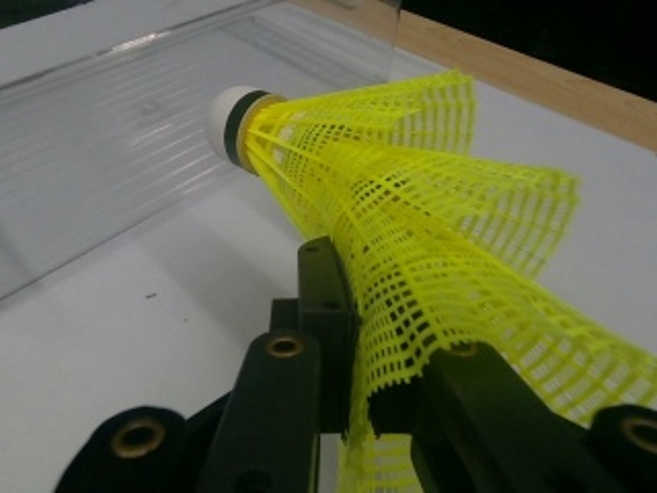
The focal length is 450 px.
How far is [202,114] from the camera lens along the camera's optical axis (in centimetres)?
25.7

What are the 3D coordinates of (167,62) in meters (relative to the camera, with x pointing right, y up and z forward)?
(-0.109, 0.124, 0.296)

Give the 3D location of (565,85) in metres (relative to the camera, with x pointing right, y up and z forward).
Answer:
(0.171, 0.116, 0.329)

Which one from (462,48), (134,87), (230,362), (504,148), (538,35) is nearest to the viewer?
(230,362)

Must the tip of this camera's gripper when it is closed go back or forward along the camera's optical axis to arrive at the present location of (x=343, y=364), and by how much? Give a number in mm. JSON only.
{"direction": "back", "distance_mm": 34}

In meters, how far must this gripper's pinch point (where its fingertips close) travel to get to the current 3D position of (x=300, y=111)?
0.057

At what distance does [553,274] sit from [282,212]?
12.0 centimetres

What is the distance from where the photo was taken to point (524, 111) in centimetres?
26.9

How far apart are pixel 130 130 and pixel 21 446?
0.555ft

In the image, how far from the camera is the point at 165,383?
0.152m

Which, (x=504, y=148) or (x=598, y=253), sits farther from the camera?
(x=504, y=148)

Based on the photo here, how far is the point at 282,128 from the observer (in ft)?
0.457

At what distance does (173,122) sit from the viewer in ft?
0.824

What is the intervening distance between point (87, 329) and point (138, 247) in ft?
0.138

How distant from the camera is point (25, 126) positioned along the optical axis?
0.801 ft

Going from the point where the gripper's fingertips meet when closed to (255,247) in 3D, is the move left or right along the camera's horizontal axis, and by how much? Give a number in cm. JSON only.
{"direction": "left", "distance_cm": 3.5}

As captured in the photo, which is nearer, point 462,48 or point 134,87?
point 134,87

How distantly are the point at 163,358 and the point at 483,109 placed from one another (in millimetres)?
224

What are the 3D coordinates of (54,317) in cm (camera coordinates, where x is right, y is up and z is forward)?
(-10.6, -2.7, 16.7)

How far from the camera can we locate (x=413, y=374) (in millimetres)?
71

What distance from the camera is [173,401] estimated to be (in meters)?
0.148

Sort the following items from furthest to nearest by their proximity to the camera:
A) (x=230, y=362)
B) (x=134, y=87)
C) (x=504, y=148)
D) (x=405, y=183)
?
(x=134, y=87) > (x=504, y=148) > (x=230, y=362) > (x=405, y=183)

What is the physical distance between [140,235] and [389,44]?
0.170 metres

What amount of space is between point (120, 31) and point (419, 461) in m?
0.362

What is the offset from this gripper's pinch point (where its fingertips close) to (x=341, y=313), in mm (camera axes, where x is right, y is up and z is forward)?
(-1, -5, -35)

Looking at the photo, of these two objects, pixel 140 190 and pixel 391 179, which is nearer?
pixel 391 179

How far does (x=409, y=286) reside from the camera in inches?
3.24
